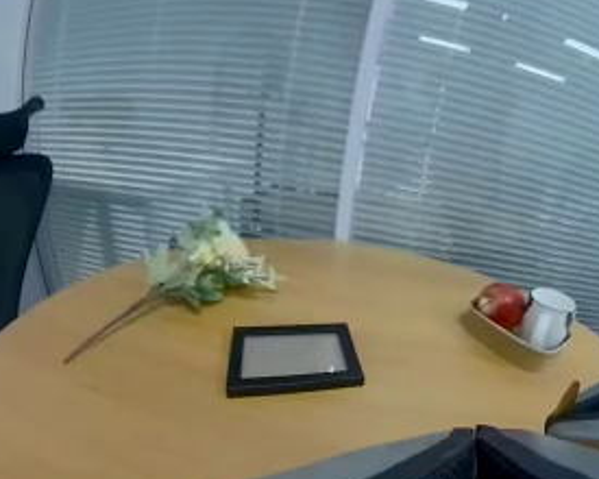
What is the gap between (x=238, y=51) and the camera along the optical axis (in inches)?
29.69

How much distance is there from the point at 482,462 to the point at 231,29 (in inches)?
34.87

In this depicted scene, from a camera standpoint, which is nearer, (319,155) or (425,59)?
(425,59)

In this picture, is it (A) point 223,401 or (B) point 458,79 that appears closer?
(A) point 223,401

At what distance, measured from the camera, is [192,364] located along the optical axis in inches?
15.80

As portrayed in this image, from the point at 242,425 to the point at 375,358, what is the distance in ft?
0.59

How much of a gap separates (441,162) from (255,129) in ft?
1.41

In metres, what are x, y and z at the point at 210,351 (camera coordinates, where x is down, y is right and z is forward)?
(0.133, -0.115, 0.423)

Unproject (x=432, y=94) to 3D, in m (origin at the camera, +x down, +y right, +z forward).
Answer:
(-0.322, 0.260, 0.649)

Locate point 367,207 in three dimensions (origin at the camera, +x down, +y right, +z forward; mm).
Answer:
(-75, 152, 774)

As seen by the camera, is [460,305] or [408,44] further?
[408,44]

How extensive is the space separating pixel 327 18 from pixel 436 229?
53.7 centimetres

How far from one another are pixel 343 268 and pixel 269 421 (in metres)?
0.37

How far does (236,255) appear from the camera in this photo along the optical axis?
0.53m

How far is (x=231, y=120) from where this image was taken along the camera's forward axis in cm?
81.0

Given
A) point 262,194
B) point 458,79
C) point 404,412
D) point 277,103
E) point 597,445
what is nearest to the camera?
point 597,445

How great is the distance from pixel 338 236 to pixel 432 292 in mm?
288

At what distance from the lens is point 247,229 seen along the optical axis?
888 mm

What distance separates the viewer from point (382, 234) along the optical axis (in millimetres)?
783

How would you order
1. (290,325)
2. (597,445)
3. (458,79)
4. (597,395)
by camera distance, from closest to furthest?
(597,445)
(597,395)
(290,325)
(458,79)

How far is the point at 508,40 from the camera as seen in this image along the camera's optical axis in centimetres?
55.6

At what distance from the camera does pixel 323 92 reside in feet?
2.37

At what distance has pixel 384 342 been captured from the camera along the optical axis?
17.15 inches
